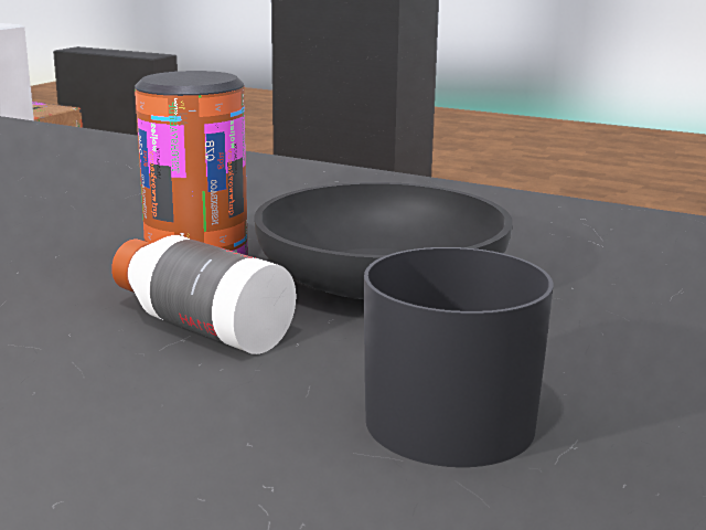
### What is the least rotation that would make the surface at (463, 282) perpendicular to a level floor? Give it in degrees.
1°

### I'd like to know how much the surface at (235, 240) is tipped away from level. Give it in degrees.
90°

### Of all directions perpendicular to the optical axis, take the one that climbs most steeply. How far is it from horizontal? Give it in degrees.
70°

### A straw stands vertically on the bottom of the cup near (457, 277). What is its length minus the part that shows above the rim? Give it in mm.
65 millimetres

